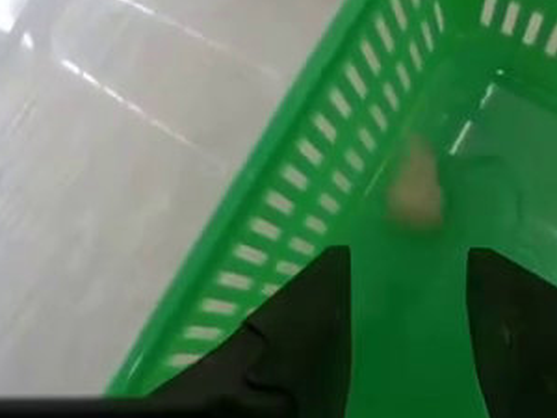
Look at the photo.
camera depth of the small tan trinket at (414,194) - 172 millimetres
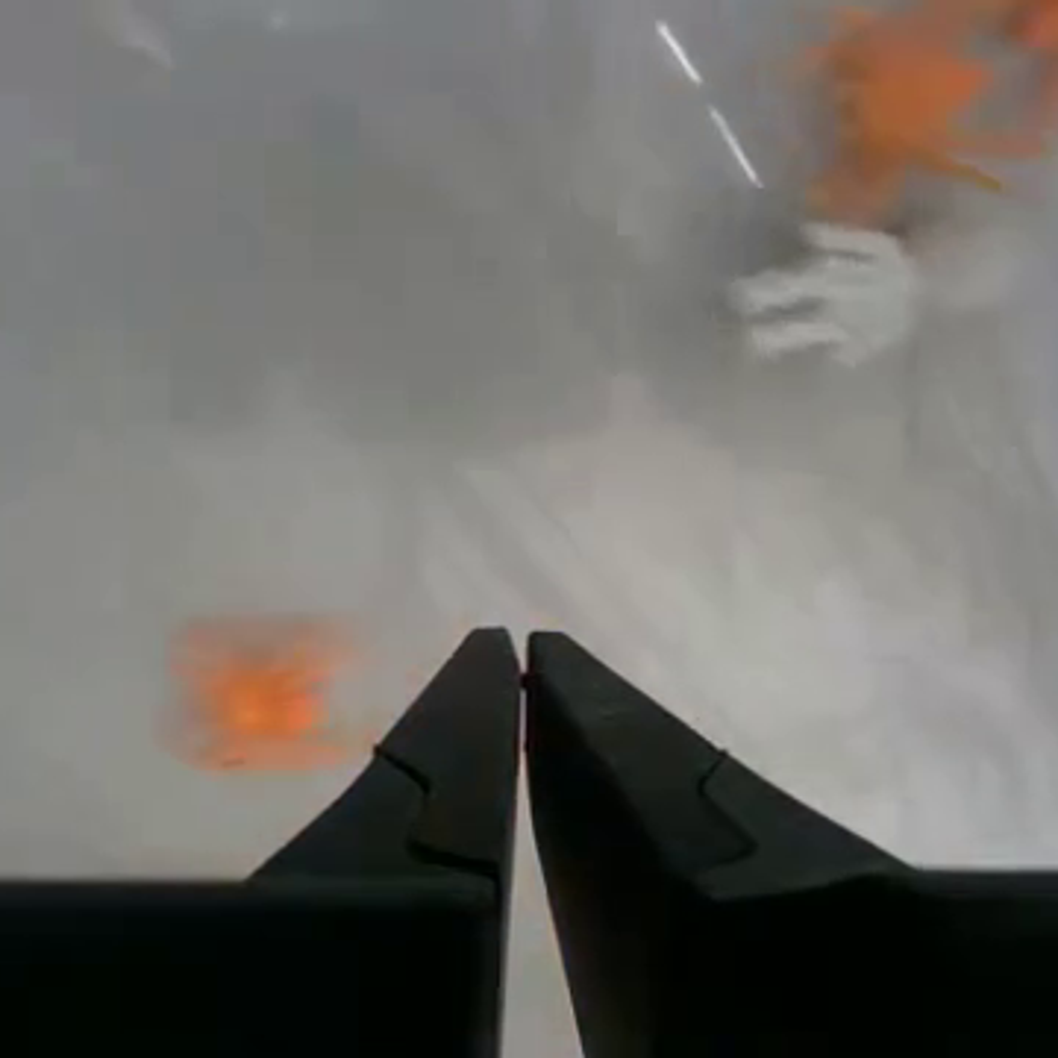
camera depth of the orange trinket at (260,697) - 158 millimetres
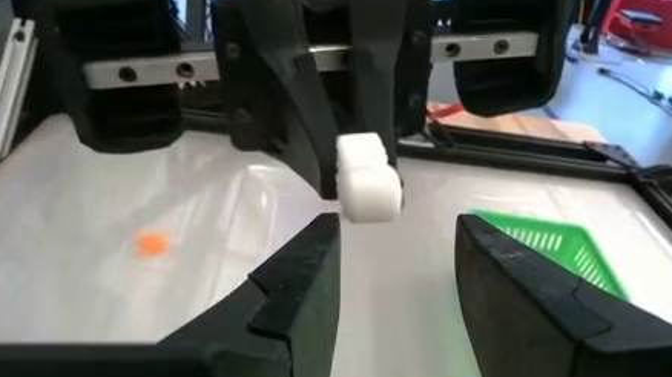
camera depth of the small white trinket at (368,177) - 122 millimetres
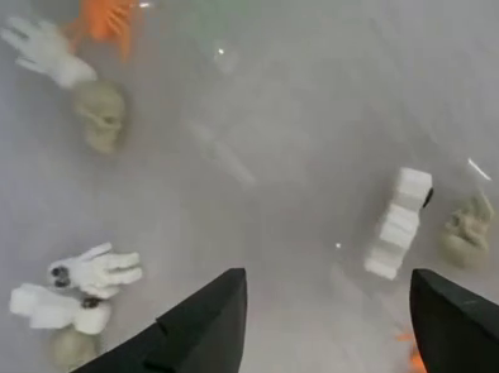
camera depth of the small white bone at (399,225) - 138 millimetres
